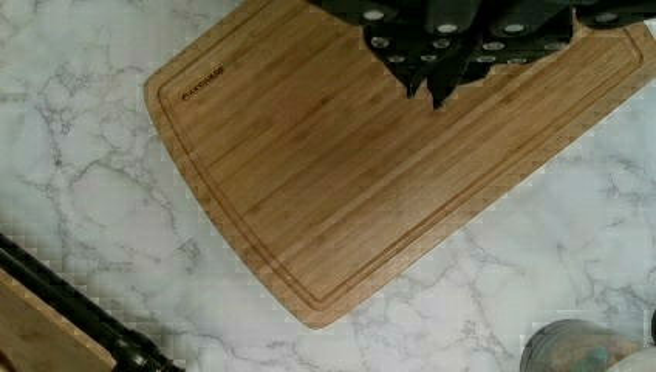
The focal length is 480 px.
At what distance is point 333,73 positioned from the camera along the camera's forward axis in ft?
1.482

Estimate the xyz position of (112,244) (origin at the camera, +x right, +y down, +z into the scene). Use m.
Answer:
(-0.224, 0.063, 0.480)

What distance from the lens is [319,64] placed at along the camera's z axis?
455mm

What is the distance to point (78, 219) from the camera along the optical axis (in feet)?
1.597

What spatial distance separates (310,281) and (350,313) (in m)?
0.050

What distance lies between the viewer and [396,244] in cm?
43.2

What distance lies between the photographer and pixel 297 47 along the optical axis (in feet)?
1.510

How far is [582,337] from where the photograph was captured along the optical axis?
0.368m

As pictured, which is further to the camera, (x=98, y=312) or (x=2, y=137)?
(x=2, y=137)

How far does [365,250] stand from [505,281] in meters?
0.129

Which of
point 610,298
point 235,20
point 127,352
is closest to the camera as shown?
point 127,352

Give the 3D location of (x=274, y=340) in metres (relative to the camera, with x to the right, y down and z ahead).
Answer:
(-0.057, 0.150, 0.451)

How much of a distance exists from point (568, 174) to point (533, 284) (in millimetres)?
105

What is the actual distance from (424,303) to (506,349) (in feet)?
0.266

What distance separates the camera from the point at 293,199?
0.442 m

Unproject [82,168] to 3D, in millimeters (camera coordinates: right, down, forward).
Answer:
(-259, -13, 492)

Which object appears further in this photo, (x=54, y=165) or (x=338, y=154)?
(x=54, y=165)

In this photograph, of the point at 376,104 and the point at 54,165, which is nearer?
the point at 376,104

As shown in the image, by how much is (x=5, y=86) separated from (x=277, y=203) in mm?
334

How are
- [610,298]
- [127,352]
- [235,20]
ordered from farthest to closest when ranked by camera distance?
[235,20], [610,298], [127,352]

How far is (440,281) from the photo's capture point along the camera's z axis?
0.440m

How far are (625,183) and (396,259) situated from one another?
0.712 ft

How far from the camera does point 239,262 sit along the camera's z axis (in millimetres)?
463
